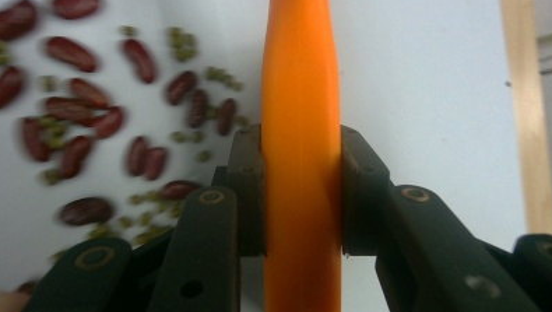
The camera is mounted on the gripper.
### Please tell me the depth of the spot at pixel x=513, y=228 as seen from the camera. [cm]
24.4cm

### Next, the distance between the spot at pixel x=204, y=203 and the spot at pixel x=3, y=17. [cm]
9.7cm

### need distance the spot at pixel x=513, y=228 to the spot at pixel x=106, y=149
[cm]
29.2cm

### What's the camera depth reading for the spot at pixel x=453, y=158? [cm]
20.4cm

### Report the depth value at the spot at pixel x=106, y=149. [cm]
10.9cm

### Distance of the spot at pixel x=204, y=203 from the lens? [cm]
5.6cm

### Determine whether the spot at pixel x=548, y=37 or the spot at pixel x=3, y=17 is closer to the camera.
The spot at pixel x=3, y=17

